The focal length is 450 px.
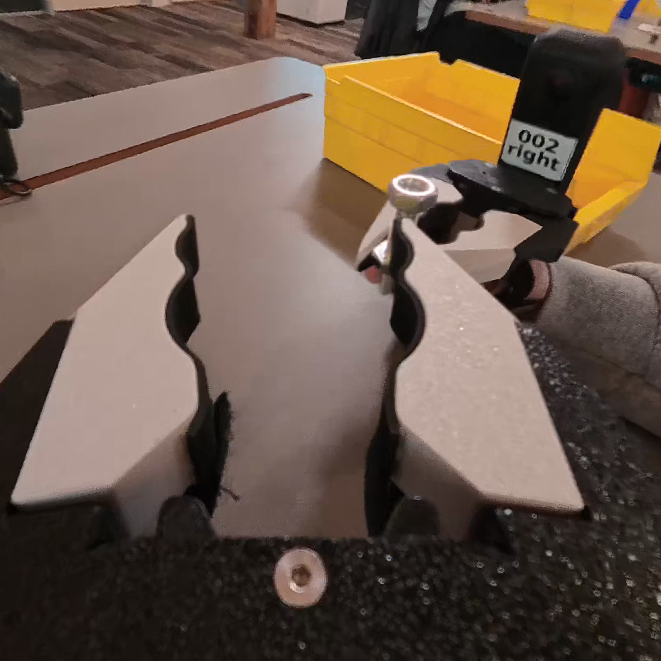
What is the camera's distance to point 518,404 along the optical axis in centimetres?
8.0

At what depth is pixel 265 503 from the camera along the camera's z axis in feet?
0.781

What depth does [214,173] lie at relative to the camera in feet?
1.489

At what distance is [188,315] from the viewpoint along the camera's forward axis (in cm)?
10.2

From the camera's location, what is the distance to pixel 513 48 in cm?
183.1

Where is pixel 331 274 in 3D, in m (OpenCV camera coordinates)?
(-0.002, -0.051, 0.370)

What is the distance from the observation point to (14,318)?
281 millimetres

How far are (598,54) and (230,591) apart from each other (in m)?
0.274

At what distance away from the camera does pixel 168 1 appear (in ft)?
12.236

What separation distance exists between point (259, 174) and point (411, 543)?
464 mm

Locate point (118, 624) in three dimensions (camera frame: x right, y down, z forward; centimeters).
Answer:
(-2.2, 2.9, 4.9)

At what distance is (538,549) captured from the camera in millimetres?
63
